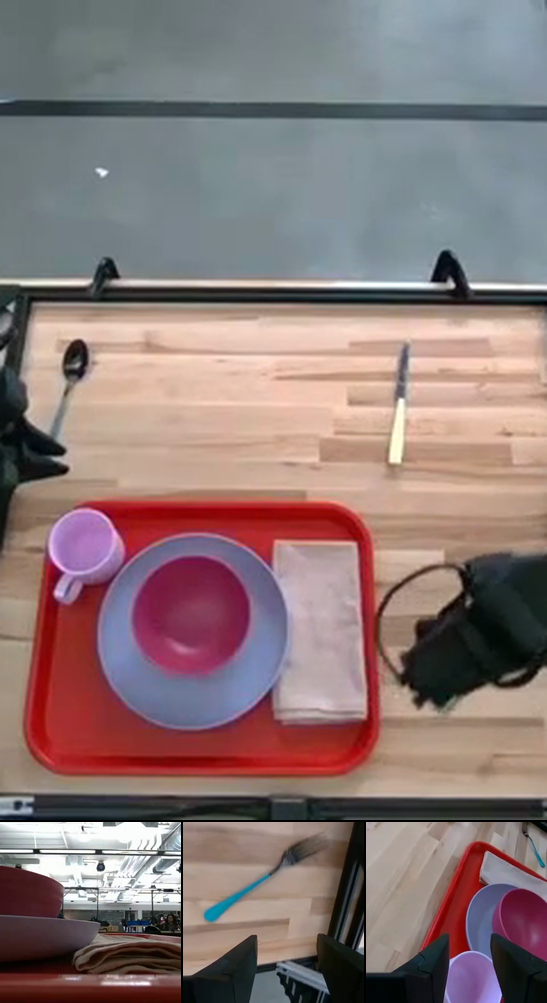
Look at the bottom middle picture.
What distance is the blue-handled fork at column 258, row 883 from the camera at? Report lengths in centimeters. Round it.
From the viewpoint of this photo, the blue-handled fork at column 258, row 883 is 24 centimeters away.
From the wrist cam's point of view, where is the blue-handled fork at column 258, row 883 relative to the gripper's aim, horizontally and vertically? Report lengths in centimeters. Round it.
The horizontal and vertical correction to target the blue-handled fork at column 258, row 883 is 3 centimeters to the left and 1 centimeter up.
